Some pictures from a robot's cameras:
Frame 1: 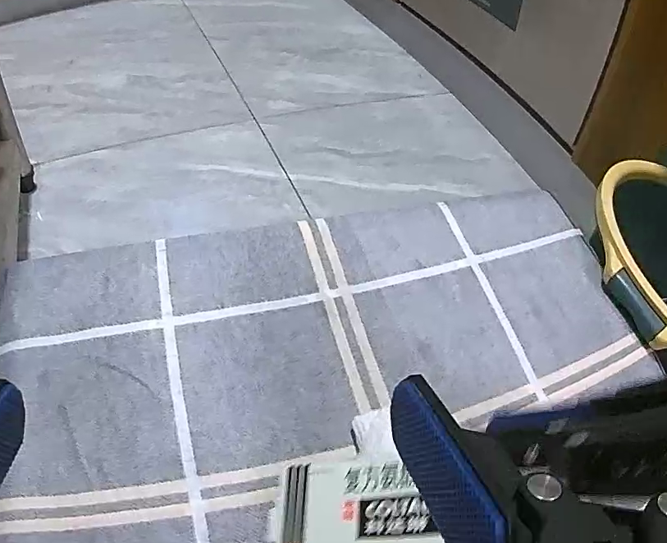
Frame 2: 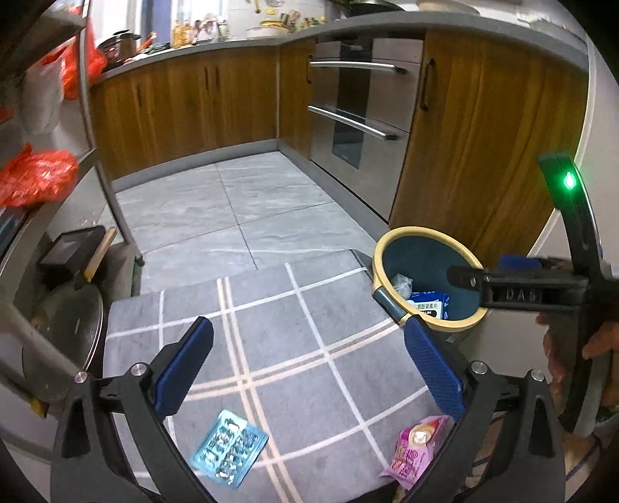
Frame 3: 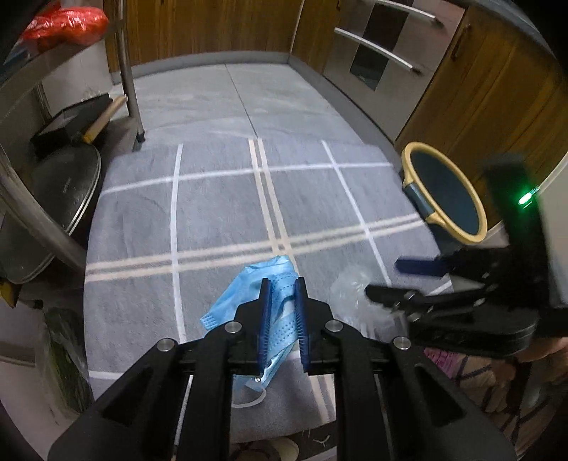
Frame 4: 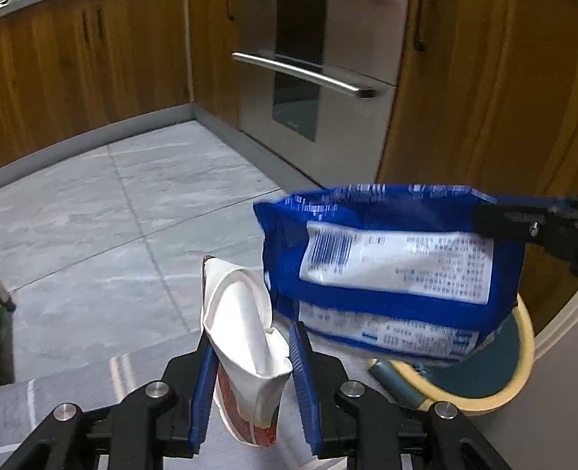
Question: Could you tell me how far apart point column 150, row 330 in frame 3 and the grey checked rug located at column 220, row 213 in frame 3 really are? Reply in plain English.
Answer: Around 6.3 inches, point to point.

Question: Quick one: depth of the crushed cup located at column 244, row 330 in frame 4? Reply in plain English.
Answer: The crushed cup located at column 244, row 330 in frame 4 sits about 3.9 inches away.

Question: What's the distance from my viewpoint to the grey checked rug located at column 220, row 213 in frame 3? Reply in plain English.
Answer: 10.2 inches or so.

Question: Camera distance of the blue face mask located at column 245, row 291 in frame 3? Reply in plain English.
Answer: It's about 5.0 inches away.

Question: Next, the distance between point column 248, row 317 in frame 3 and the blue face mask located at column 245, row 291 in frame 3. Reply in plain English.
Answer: Around 1.8 inches.

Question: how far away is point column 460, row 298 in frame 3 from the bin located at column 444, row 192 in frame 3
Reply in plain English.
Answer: Roughly 19.6 inches in a straight line.

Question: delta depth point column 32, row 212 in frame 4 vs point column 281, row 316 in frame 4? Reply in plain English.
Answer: Just about 23.7 inches.

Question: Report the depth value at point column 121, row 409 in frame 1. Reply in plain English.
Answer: 11.3 inches, roughly.

